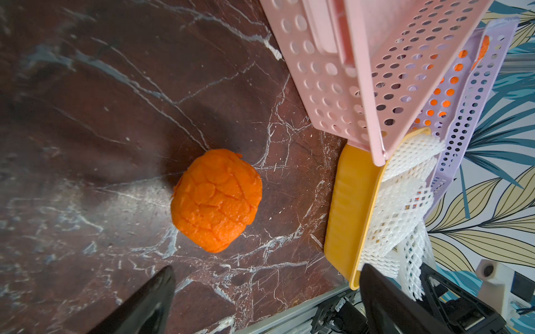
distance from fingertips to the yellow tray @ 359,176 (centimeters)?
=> 18.2
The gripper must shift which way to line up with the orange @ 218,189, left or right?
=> left
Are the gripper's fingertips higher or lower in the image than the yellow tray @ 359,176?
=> lower
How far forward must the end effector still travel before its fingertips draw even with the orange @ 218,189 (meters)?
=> 0.029
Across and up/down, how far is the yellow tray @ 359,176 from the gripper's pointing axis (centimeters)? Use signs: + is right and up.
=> (11.5, -2.7)
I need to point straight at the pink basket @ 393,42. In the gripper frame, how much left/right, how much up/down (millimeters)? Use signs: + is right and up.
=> (154, 112)
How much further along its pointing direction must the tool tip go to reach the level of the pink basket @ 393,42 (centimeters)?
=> 20.6
